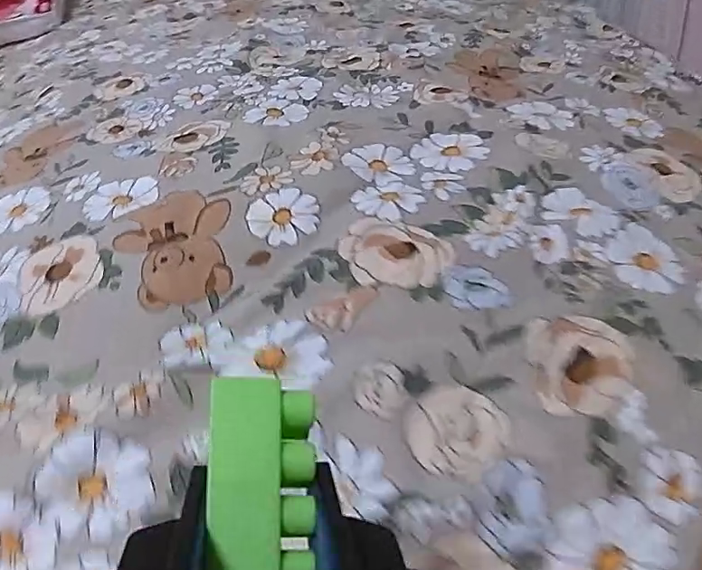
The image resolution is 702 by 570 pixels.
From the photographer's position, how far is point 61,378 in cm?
34.6

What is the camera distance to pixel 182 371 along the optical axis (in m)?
0.350

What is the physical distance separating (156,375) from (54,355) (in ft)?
0.291

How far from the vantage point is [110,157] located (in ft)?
1.912

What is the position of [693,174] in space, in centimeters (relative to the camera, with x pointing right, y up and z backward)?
(39.0, 13.3, -53.2)

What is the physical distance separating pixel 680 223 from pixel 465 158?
8.84 inches

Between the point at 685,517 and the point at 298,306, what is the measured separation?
29.6 centimetres

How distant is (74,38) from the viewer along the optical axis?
991 millimetres

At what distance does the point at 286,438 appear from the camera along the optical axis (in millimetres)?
108

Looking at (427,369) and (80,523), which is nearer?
(80,523)

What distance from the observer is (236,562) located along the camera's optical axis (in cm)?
9.0

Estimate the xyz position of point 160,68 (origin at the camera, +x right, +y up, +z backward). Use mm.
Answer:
(-279, 343, -777)

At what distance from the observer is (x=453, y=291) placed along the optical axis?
15.67 inches

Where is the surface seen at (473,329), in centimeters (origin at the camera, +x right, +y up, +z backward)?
(8.4, -2.9, -37.3)

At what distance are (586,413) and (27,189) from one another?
1.946 feet

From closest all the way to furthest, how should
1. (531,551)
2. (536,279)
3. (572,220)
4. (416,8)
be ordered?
(531,551) < (536,279) < (572,220) < (416,8)

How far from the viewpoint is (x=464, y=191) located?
495mm

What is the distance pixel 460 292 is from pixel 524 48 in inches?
22.60

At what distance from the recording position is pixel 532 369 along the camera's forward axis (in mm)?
349

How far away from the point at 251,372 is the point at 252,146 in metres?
0.301

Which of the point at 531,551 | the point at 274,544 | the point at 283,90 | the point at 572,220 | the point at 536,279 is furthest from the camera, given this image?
the point at 283,90

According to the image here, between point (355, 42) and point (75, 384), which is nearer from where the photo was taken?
point (75, 384)
